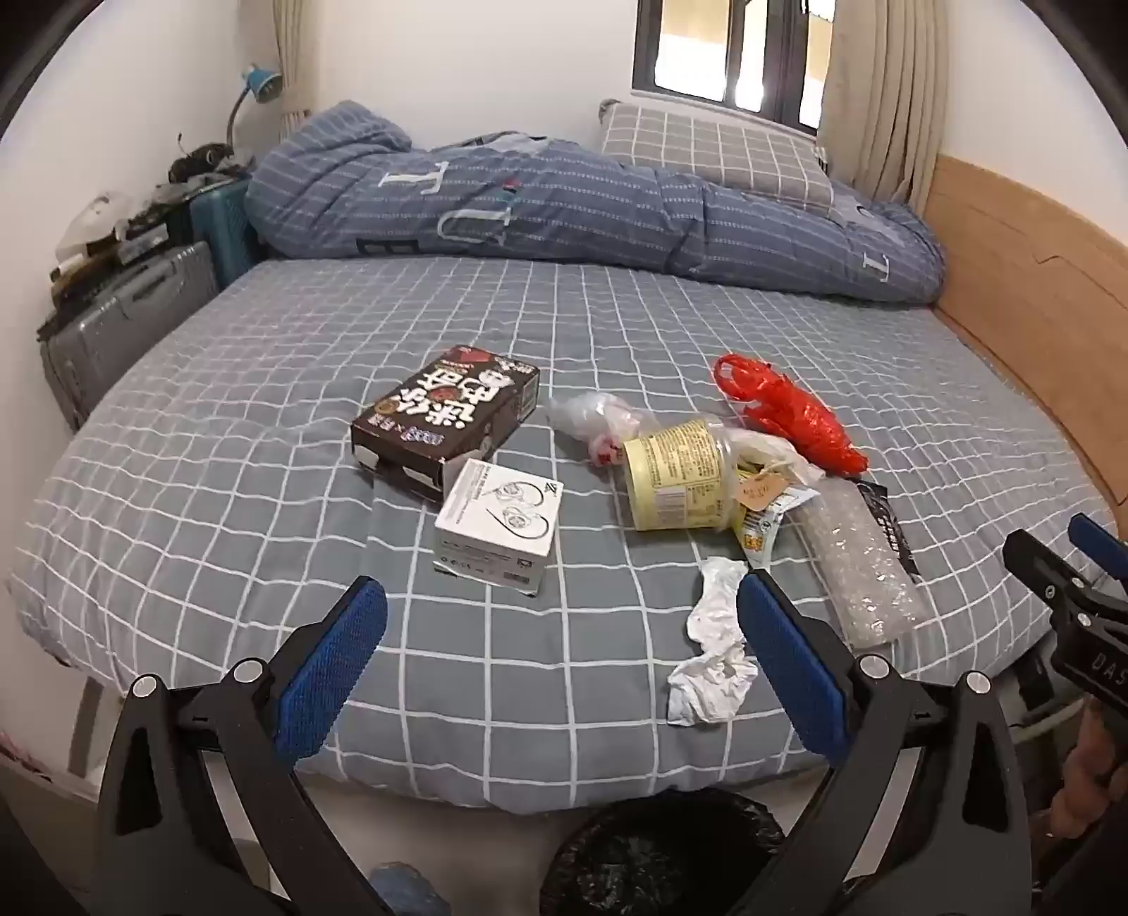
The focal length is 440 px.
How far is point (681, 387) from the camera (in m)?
0.470
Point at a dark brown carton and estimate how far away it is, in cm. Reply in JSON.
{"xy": [448, 416], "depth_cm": 31.8}
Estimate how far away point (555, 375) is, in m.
0.471
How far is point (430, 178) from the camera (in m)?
0.729
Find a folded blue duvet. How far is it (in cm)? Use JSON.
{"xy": [565, 205], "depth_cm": 73.4}
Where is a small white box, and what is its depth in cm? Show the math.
Pixel: (501, 525)
Endpoints: (441, 509), (553, 541)
Apparent span = √((553 - 441)² + (541 - 509)²) = 116 px
True span ≈ 7.0 cm
Depth = focal length · true span / apparent span = 440 · 7.0 / 116 = 26.6 cm
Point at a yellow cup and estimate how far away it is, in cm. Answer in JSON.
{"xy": [670, 480], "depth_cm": 27.7}
